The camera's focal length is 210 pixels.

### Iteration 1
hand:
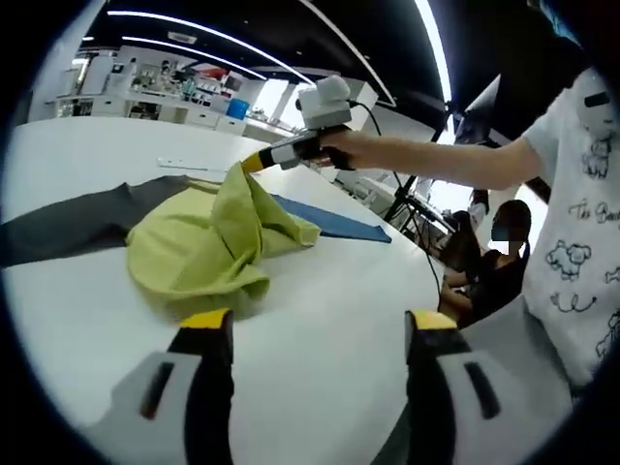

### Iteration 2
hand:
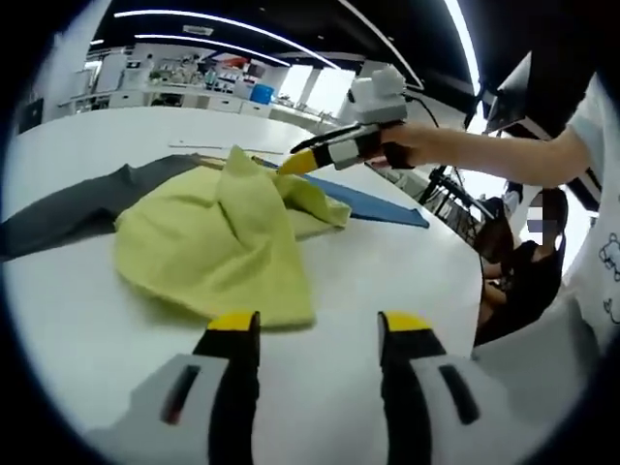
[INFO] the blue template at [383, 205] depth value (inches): 18.6
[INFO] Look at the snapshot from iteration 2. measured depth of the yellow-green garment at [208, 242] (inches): 6.9
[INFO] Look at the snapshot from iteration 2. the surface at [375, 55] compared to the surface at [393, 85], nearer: surface at [393, 85]
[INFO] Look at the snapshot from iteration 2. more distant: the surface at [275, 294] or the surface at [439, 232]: surface at [439, 232]
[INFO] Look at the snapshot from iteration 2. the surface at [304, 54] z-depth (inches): 185.5
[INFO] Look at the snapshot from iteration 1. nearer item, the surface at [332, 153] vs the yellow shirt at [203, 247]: yellow shirt at [203, 247]
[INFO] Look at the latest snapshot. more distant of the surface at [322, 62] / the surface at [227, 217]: surface at [322, 62]
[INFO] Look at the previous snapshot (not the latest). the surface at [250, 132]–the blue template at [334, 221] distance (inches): 105.9
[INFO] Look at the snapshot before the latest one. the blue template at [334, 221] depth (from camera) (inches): 20.6
